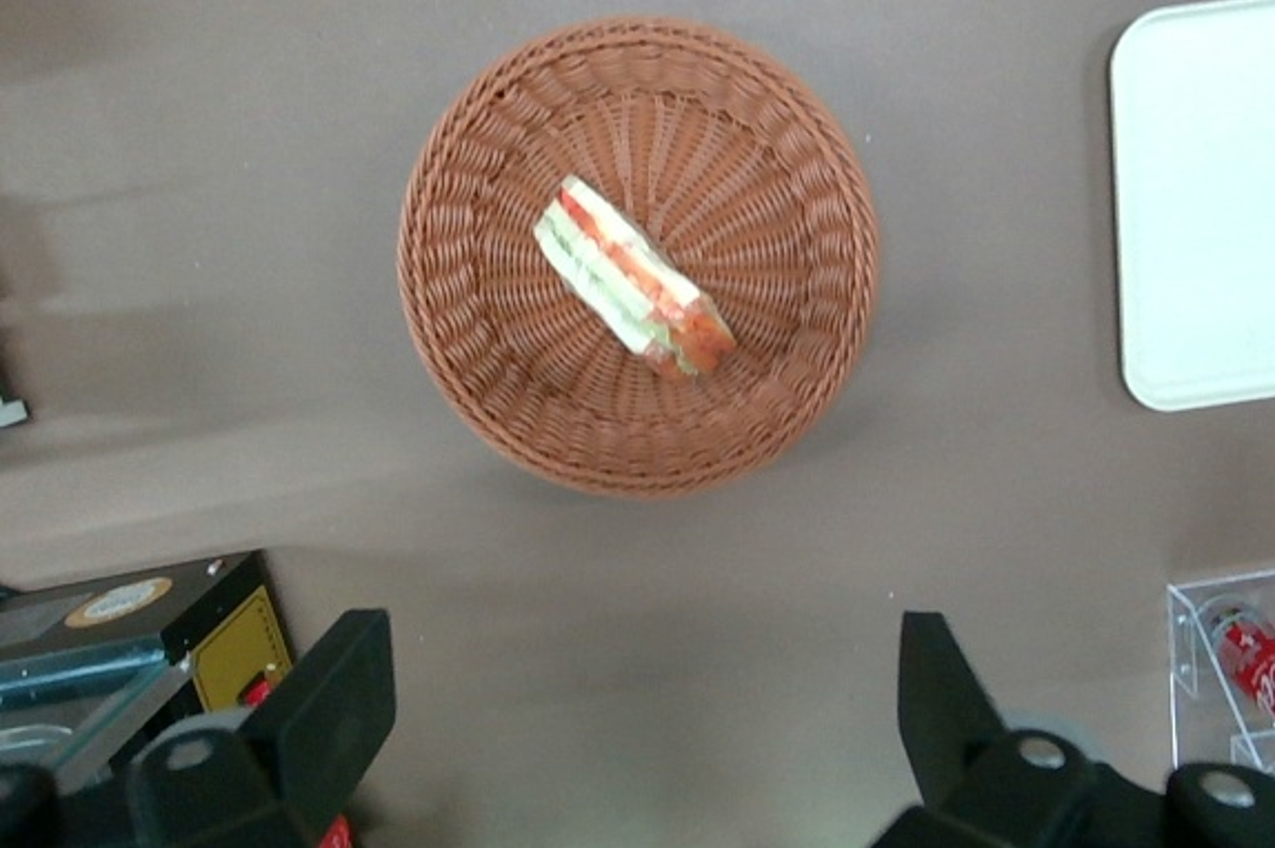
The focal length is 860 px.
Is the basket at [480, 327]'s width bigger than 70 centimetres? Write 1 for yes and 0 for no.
0
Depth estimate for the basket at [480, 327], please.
56.9 centimetres
